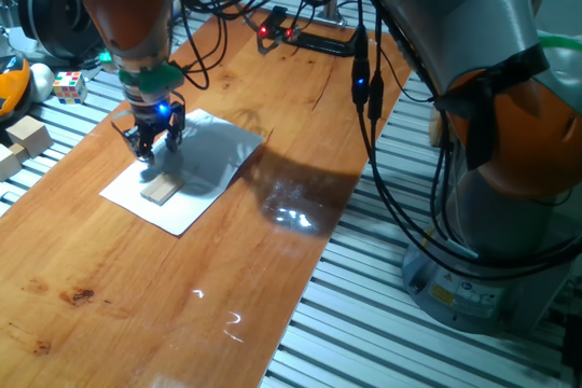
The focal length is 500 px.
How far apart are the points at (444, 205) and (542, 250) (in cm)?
13.5
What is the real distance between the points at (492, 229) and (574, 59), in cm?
22.8
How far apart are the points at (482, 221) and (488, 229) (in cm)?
1.3
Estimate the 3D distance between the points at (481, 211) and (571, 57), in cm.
21.7
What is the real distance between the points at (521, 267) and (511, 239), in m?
0.047
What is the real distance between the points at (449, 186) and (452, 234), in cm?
7.0
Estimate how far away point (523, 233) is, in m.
0.648
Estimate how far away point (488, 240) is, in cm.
65.7
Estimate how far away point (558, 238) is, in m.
0.667
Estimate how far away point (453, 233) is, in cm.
68.9
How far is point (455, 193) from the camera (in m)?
0.698
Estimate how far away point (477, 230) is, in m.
0.664
